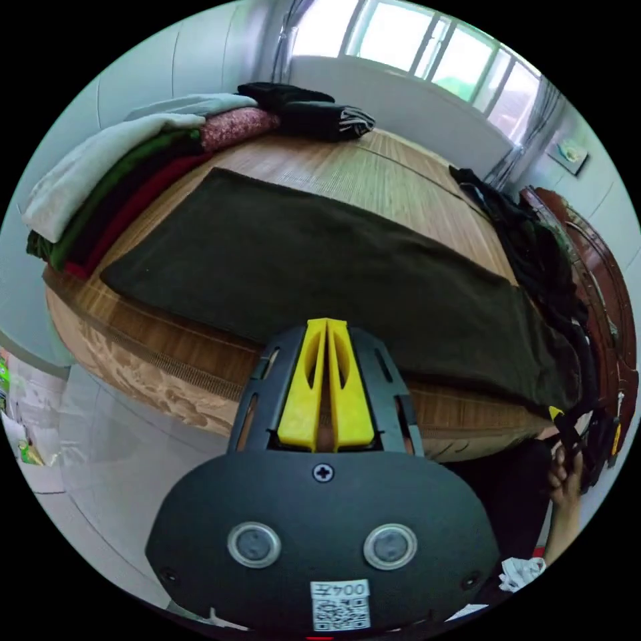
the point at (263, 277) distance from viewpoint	20cm.
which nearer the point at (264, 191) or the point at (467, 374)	The point at (467, 374).
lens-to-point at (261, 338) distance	18cm.
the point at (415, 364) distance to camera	20cm.
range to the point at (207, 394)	16cm.
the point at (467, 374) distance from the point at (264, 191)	42cm.
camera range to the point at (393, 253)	26cm.
